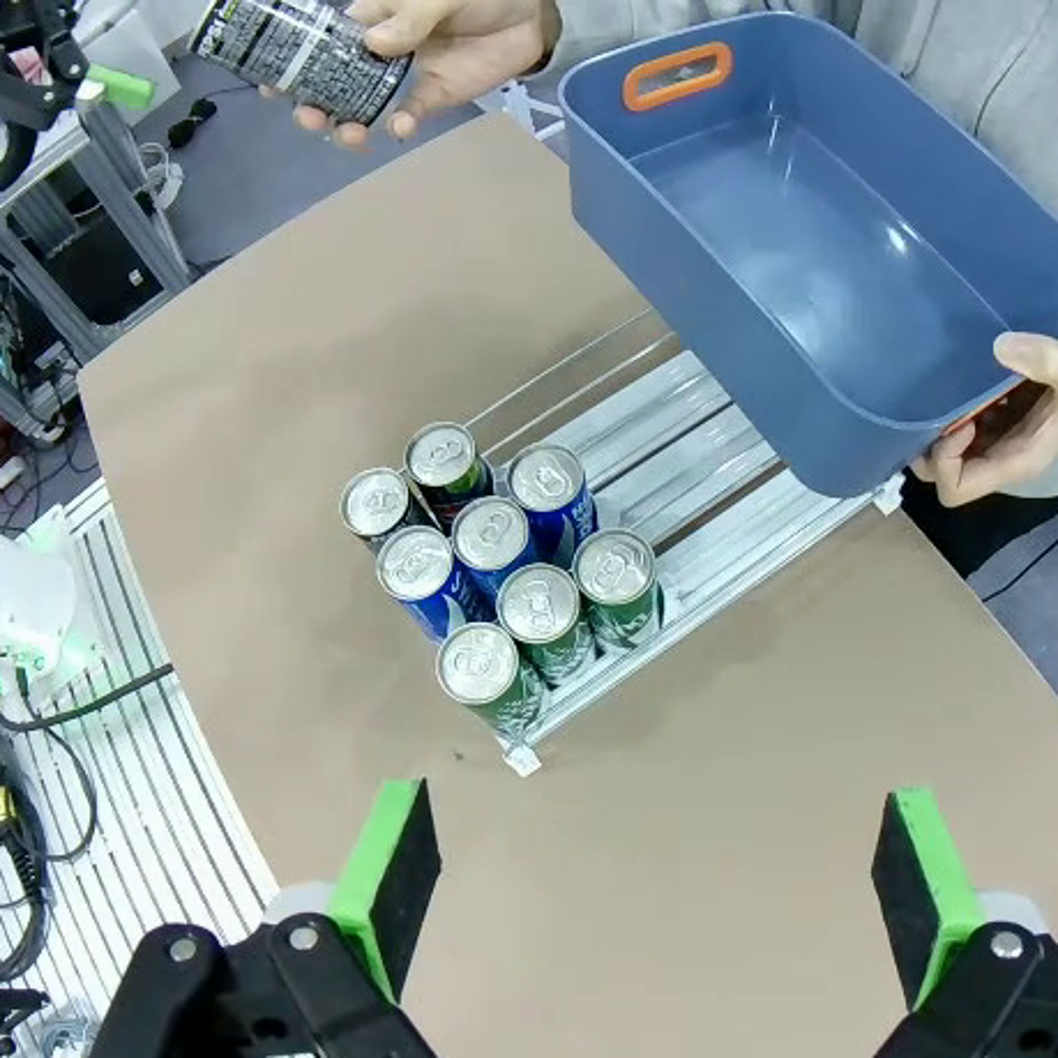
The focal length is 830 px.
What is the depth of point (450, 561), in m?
0.521
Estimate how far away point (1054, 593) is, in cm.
156.0
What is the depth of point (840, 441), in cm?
38.0
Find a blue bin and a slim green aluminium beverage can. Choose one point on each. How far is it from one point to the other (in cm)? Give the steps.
Blue bin: pixel (830, 240), depth ≈ 48.7 cm
Slim green aluminium beverage can: pixel (614, 570), depth ≈ 51.8 cm
Difference across the image ≈ 24.9 cm
Depth difference = 51.8 - 48.7 = 3.1 cm
Straight-line distance = sqrt(difference across the image^2 + depth difference^2) = sqrt(24.9^2 + 3.1^2) = 25.1 cm
